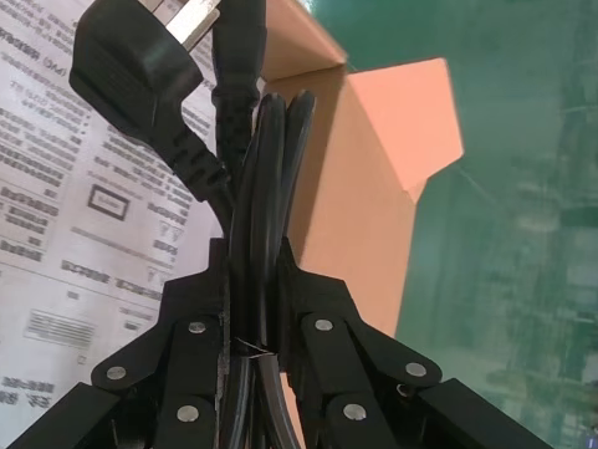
Depth reading at the point at (419, 384)? In inches, please. Answer: About 3.9 inches
Taking depth into account, what's the distance between the point at (378, 434) and the point at (146, 168)? In inches, please. Answer: About 7.5 inches
Next: depth of the point at (142, 315) minus depth of the point at (200, 169). In inches, please. Answer: About 4.4 inches
camera to the point at (359, 414) distance pls
In inches, please. Answer: About 3.4 inches
Estimate the distance from the camera to the point at (91, 406). In inches, please. Answer: About 3.3 inches
